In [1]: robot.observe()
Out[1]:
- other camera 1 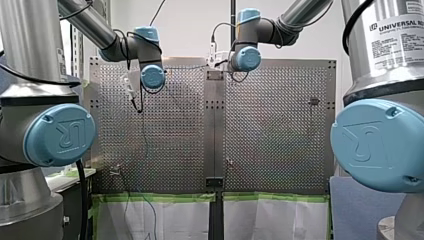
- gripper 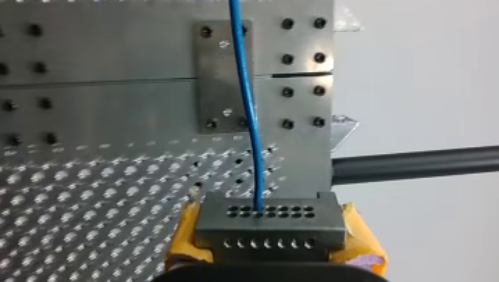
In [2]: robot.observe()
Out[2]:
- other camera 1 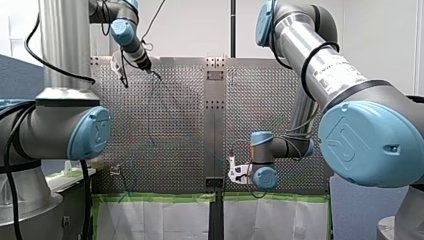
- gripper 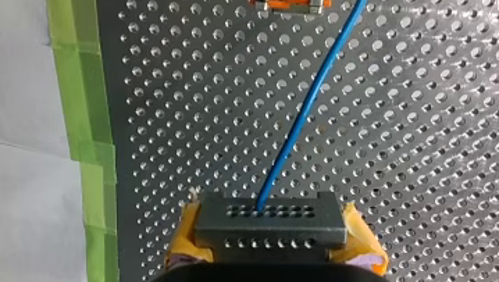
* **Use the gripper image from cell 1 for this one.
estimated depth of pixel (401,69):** 0.425 m
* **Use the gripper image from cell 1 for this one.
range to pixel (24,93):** 0.366 m
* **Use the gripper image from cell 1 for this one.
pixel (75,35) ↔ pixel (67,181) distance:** 0.129 m
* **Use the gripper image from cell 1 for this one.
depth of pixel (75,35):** 0.362 m
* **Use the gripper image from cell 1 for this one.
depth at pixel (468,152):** 0.461 m
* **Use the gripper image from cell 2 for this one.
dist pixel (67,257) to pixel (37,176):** 0.112 m
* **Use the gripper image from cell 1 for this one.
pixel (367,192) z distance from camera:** 0.453 m
